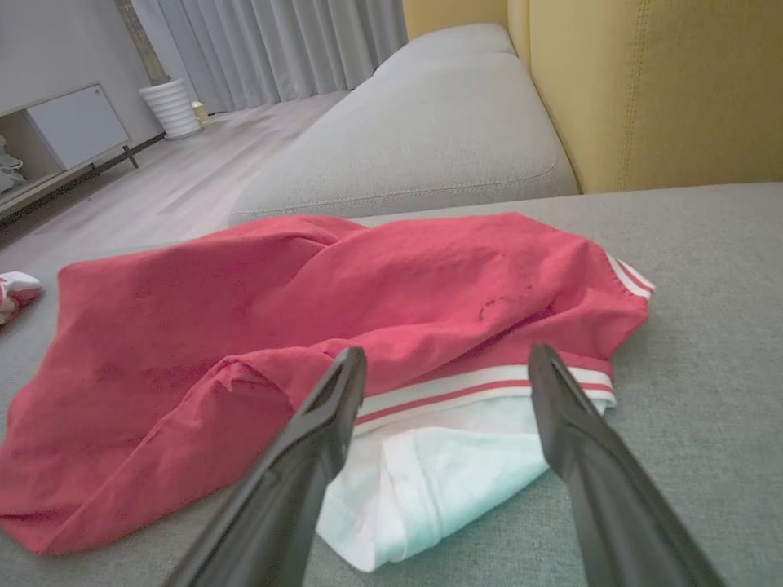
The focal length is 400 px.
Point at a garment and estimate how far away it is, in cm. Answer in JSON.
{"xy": [285, 326], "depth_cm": 22.3}
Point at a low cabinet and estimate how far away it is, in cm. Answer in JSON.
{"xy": [77, 125], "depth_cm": 209.7}
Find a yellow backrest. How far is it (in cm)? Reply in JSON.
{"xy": [693, 82], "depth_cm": 41.2}
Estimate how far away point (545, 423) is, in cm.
9.0
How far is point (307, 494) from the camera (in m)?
0.072
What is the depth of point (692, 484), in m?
0.166
